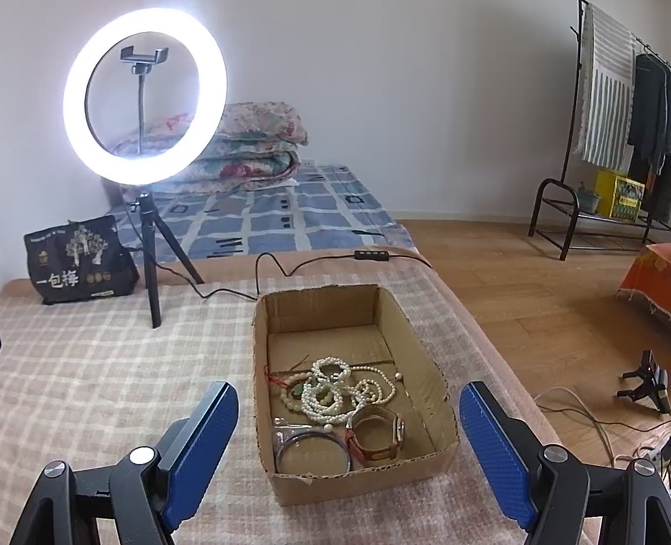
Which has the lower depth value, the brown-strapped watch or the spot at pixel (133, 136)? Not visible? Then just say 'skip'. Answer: The brown-strapped watch.
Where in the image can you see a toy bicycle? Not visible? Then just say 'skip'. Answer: skip
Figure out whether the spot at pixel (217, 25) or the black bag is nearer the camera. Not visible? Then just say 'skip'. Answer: The black bag.
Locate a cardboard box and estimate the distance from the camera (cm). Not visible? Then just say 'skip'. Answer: (430, 460), 23cm
